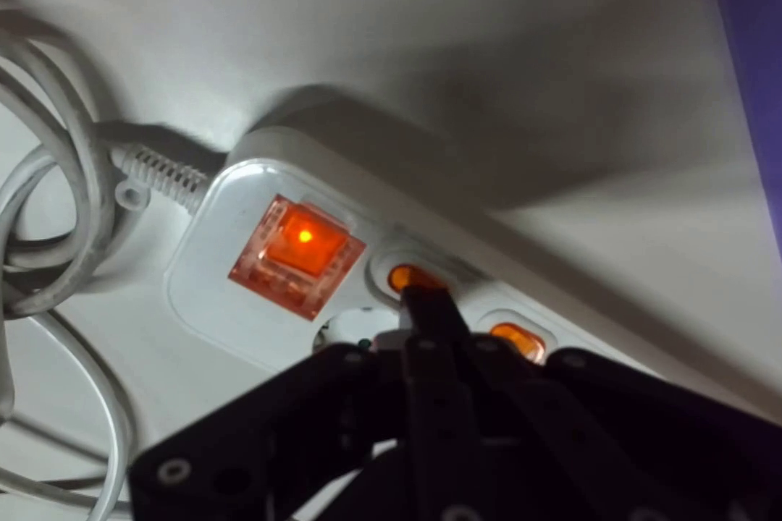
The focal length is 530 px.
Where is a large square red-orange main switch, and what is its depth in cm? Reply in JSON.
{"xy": [305, 246], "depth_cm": 17.0}
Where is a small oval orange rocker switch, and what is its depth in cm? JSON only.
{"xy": [408, 278], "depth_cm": 17.5}
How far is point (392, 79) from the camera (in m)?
0.18
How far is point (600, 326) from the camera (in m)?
0.20
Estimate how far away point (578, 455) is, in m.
0.08
